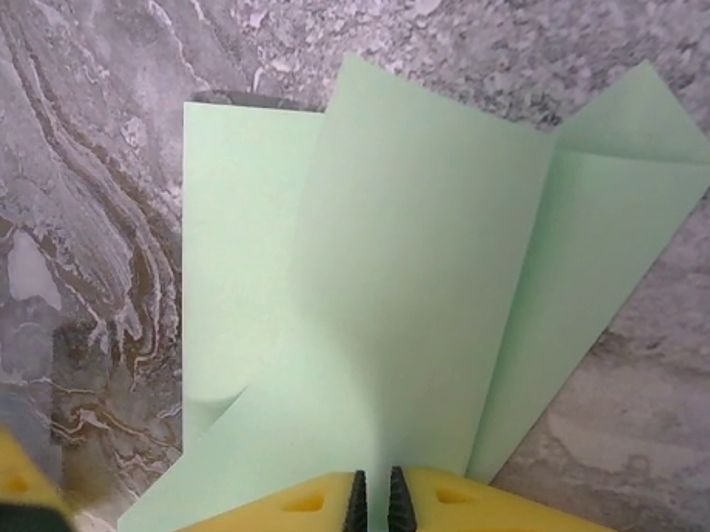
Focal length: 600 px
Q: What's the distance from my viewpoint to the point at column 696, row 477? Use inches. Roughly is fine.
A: 3 inches
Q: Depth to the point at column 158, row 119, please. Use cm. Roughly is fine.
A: 11 centimeters
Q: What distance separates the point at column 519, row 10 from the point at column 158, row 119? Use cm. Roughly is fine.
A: 7 centimeters
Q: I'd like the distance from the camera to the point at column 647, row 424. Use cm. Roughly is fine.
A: 7 centimeters
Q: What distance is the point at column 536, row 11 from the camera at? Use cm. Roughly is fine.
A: 7 centimeters
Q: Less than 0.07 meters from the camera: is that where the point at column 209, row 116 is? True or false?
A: false
